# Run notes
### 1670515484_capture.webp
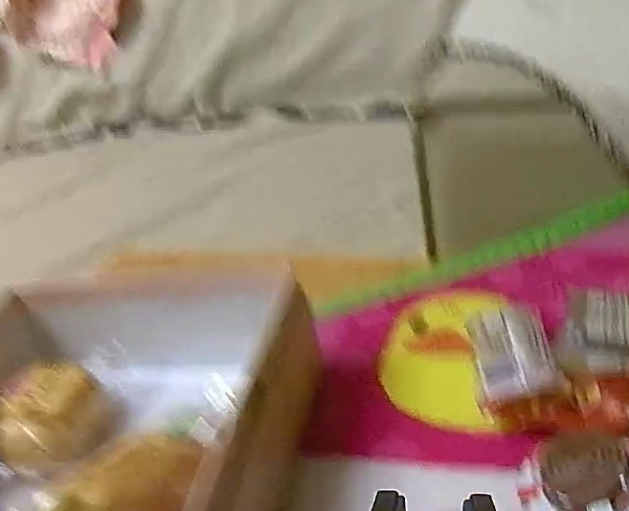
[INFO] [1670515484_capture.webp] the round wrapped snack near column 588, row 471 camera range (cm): 28
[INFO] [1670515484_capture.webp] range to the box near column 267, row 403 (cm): 32
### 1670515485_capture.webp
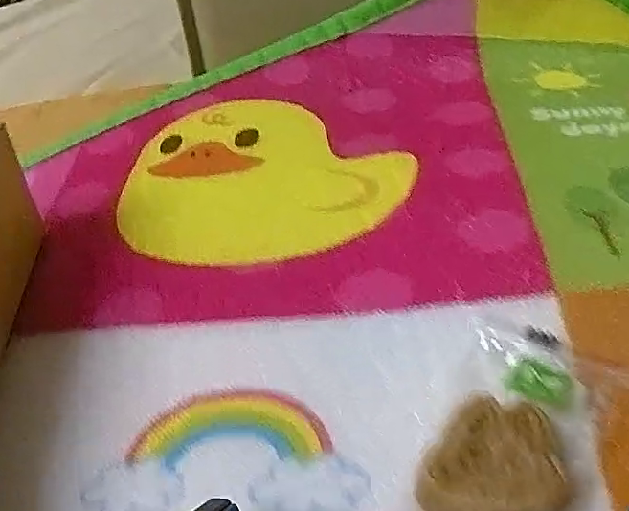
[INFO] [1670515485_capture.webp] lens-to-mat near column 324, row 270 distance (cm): 23
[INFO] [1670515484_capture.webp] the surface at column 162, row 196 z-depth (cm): 88
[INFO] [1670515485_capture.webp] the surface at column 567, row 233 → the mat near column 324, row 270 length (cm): 8
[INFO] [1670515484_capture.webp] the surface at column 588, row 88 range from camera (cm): 42
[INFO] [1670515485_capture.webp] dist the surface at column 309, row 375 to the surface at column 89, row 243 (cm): 12
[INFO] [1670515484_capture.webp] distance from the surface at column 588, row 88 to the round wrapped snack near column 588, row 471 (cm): 25
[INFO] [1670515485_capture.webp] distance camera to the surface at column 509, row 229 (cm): 23
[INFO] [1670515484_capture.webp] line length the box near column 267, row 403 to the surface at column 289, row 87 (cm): 86
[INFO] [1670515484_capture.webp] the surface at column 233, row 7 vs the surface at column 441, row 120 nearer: surface at column 441, row 120
